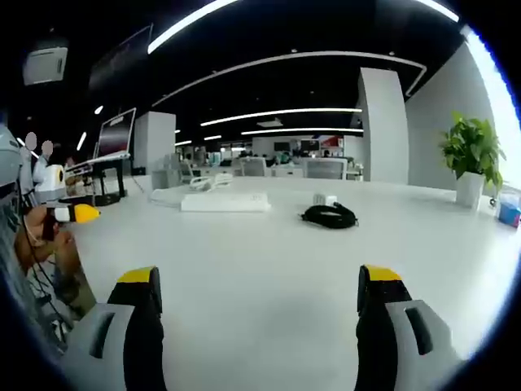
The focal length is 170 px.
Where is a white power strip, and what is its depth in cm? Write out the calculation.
Position in the image: (203, 201)
Opposite edges: (181, 202), (268, 202)
Size in pixels = 268 - 181 = 87 px
Actual size ≈ 20.7 cm
Distance from the camera = focal length · actual size / size in pixels = 170 · 20.7 / 87 = 40.4 cm
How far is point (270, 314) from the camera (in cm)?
11.1
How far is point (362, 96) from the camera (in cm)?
219.9
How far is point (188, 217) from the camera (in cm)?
35.8
